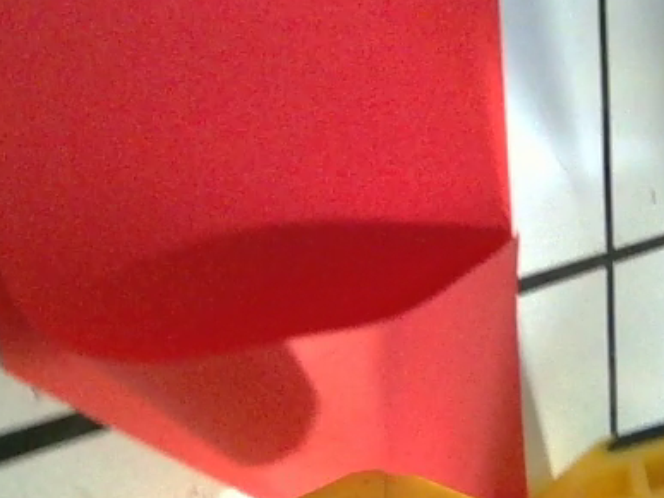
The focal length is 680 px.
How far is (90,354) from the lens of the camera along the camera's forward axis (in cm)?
8.6

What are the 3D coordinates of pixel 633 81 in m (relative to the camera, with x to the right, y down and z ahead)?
(0.078, -0.043, 0.172)

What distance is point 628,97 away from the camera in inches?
6.69

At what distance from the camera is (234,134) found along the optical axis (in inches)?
3.85

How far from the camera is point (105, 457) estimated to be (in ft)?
0.289

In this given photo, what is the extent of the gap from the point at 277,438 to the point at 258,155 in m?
0.043

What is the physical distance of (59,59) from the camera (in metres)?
0.082

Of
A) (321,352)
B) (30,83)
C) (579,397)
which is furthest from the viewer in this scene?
(579,397)

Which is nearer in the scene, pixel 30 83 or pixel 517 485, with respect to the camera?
pixel 30 83

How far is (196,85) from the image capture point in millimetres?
93

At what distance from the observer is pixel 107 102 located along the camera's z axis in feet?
0.282

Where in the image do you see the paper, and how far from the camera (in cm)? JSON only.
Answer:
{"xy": [217, 105], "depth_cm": 9.6}

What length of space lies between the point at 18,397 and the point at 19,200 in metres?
0.023

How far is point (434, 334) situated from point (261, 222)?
0.142 ft

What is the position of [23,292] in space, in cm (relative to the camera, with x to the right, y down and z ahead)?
(-3.6, 0.5, 8.1)

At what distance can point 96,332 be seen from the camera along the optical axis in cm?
8.6

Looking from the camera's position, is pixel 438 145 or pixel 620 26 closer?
pixel 438 145

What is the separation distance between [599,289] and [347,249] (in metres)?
0.084
